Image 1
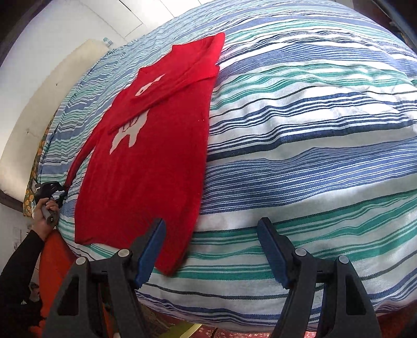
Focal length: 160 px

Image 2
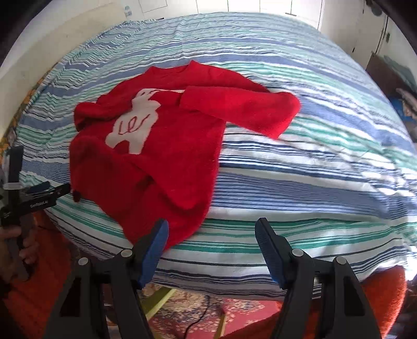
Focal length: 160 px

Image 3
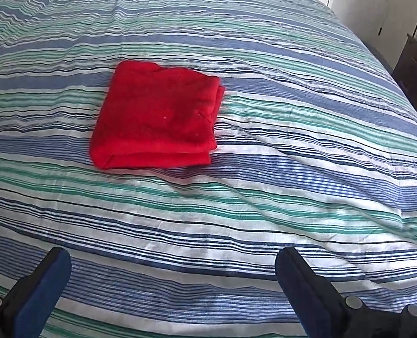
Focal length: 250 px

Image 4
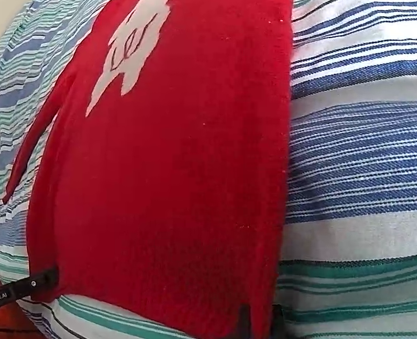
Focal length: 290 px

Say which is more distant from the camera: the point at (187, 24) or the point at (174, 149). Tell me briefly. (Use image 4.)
The point at (187, 24) is the farther one.
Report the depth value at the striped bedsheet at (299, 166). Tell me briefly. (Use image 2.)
Approximately 0.229 m.
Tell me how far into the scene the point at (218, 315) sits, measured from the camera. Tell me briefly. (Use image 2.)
It's roughly 0.478 m from the lens.
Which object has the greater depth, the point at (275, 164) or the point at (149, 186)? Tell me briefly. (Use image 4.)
The farther one is the point at (149, 186).
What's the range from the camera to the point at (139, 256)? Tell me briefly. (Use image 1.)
0.071 m.
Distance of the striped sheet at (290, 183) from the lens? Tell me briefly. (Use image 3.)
It's 0.377 m away.
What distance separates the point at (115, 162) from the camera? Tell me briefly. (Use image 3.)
I'd say 0.348 m.
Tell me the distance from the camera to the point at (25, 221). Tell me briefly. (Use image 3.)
About 0.284 m from the camera.
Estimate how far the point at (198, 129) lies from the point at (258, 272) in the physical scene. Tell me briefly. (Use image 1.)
Close to 0.169 m.
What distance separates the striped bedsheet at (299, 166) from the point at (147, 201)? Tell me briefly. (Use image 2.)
Straight line: 0.234 m.
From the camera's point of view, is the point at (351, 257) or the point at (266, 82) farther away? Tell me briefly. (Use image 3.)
The point at (266, 82) sits farther back.
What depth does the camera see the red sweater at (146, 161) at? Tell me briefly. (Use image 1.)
Roughly 0.214 m.
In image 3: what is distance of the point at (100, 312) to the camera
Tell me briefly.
Close to 0.233 m.
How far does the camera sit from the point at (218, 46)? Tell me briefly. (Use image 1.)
About 0.257 m from the camera.
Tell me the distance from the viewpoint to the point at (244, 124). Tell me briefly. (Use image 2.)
0.261 m from the camera.
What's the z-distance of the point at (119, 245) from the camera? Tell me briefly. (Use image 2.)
It's roughly 0.198 m from the lens.
